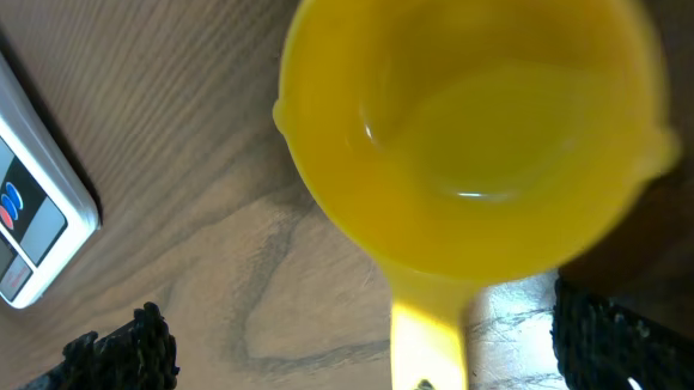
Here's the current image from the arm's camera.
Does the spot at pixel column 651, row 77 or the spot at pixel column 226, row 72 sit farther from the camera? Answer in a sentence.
The spot at pixel column 226, row 72 lies farther out.
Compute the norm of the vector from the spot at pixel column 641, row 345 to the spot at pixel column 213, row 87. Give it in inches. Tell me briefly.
About 5.3 inches apart.
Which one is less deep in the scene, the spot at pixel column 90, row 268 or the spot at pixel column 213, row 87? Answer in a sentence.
That would be the spot at pixel column 213, row 87.
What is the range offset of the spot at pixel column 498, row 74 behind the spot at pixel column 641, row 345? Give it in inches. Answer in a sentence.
The spot at pixel column 498, row 74 is 0.8 inches farther back.
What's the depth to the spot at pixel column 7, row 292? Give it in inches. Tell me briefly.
Around 10.3 inches.
